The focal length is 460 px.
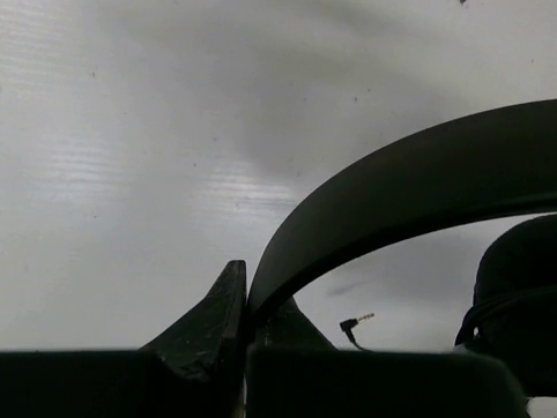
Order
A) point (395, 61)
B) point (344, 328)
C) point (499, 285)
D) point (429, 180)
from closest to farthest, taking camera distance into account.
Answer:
point (429, 180), point (499, 285), point (395, 61), point (344, 328)

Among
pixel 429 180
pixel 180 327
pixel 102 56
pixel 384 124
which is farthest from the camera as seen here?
pixel 384 124

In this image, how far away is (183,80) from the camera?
264 millimetres

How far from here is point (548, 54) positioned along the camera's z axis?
339 millimetres

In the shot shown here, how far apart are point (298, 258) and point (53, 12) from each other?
0.21 metres

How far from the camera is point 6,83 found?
0.24 m

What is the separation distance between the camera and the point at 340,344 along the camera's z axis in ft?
1.41

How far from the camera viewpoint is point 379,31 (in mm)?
288

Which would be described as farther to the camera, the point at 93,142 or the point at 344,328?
the point at 344,328

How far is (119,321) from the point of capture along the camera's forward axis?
33.5 cm

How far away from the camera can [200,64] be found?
0.26 metres

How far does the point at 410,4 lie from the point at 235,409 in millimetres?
274

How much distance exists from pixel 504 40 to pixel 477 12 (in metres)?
0.03

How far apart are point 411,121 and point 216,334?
0.28m

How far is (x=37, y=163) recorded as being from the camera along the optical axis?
0.26 metres

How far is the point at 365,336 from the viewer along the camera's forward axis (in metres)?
0.44

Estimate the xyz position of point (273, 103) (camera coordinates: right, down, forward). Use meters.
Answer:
(-0.003, -0.066, 0.288)

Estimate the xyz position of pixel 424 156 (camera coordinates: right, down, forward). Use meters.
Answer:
(0.024, -0.009, 0.075)

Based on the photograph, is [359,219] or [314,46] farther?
[314,46]

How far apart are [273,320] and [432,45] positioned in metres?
0.27

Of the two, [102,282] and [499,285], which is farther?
[102,282]

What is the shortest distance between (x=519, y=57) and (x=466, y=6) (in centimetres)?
6.6

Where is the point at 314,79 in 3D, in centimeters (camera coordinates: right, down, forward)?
(2.3, -8.2, 28.9)
